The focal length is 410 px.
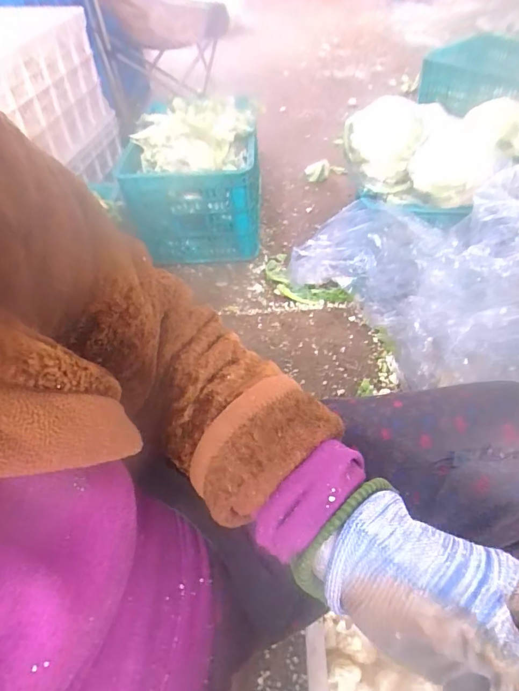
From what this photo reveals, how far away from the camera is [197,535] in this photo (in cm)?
27.8

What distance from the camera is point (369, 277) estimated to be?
89.9cm

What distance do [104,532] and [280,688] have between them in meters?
0.55

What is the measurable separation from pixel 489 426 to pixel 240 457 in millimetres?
192

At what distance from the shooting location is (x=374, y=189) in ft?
2.88

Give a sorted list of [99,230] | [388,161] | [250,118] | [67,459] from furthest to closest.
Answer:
[250,118], [388,161], [99,230], [67,459]

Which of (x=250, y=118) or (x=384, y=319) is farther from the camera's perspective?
(x=250, y=118)

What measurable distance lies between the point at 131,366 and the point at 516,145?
2.930ft

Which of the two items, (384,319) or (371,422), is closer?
(371,422)

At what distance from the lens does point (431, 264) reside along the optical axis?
29.48 inches

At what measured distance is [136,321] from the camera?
0.739 feet

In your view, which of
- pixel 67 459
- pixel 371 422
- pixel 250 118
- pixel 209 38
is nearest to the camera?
pixel 67 459

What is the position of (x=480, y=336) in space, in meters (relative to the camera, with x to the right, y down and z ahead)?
(0.339, -0.014, 0.635)

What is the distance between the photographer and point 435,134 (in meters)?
0.83

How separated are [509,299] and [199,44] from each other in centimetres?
159.5

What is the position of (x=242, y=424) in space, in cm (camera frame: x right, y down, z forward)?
(-1.0, 4.8, 25.3)

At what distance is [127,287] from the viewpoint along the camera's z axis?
0.22m

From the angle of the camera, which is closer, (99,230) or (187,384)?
(99,230)

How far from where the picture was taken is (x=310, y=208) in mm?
1377

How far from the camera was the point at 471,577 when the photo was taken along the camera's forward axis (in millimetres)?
192

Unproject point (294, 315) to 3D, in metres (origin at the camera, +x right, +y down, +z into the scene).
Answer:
(0.090, -0.076, 1.054)

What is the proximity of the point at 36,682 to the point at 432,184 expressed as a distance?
0.92 metres

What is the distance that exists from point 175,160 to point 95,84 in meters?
0.30
